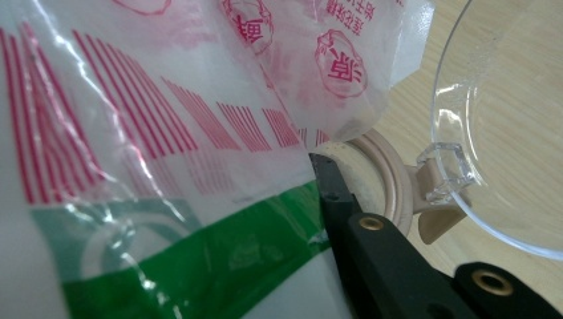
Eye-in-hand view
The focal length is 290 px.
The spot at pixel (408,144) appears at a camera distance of 22.9 centimetres.
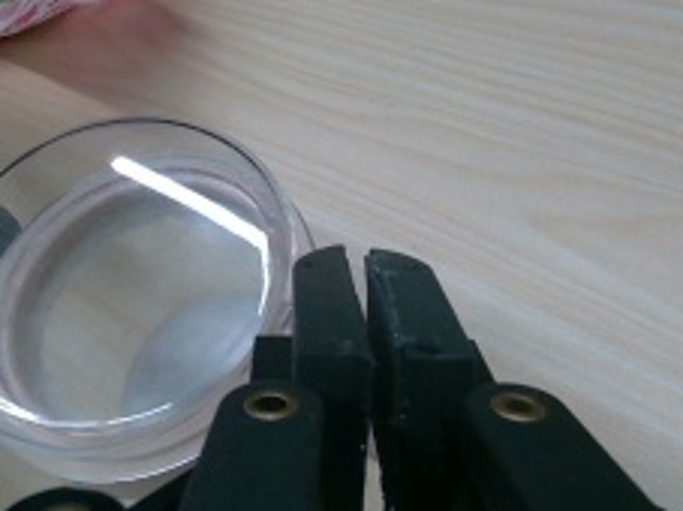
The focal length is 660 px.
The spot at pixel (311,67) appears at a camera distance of 30.2 centimetres.
